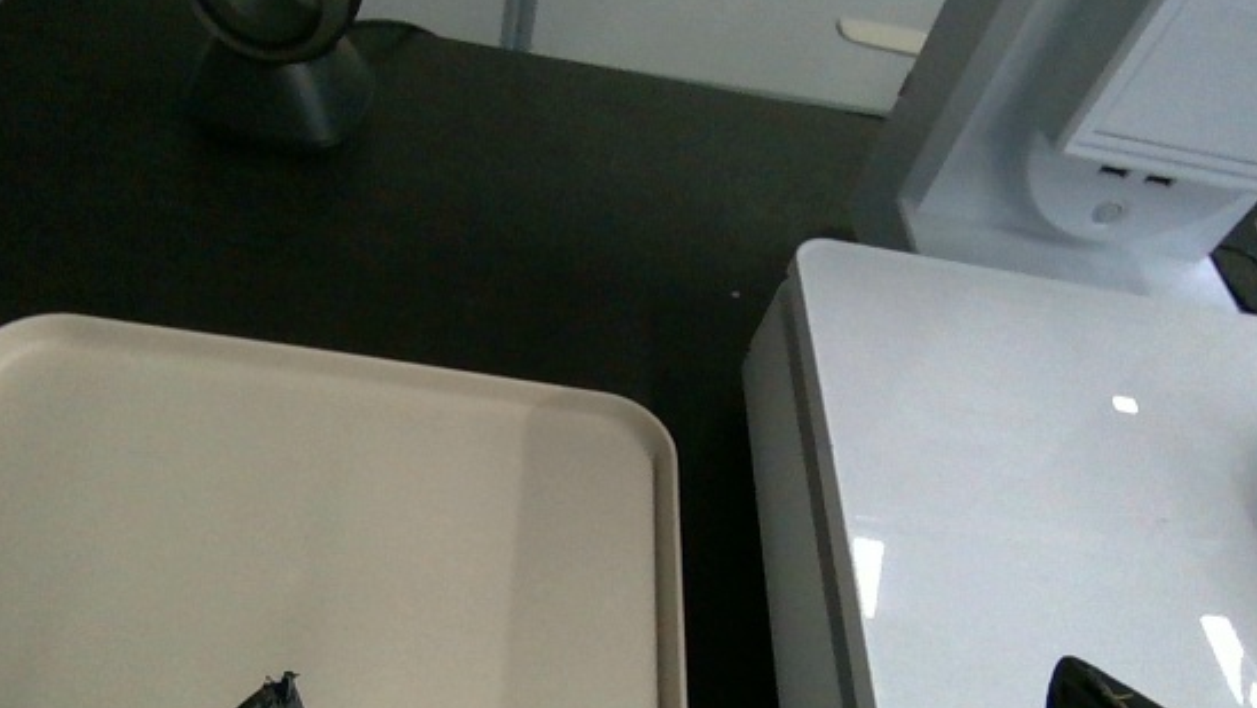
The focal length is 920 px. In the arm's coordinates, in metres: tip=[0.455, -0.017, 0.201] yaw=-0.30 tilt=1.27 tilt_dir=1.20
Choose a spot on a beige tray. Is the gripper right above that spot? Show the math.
Beige tray: pixel (133, 521)
Where the gripper would land: below the image
Gap right in the image ≈ -0.145 m
Gap up in the image ≈ 0.177 m
Image right, in the arm's axes = (cos(yaw), sin(yaw)) = (cos(-0.30), sin(-0.30)) = (0.955, -0.296)
Image up, in the arm's axes = (-sin(yaw), cos(yaw)) = (0.296, 0.955)
Move = gap right × image right + gap up × image up = -0.145 × (0.955, -0.296) + 0.177 × (0.296, 0.955) = (-0.086, 0.212) m
Target = tip + move = (0.455, -0.017) + (-0.086, 0.212) = (0.369, 0.195) m
Distance to move = √((-0.086)² + 0.212²) = 0.229 m
Lined up (within 0.02 m)? 0.229 ≥ 0.02, so no
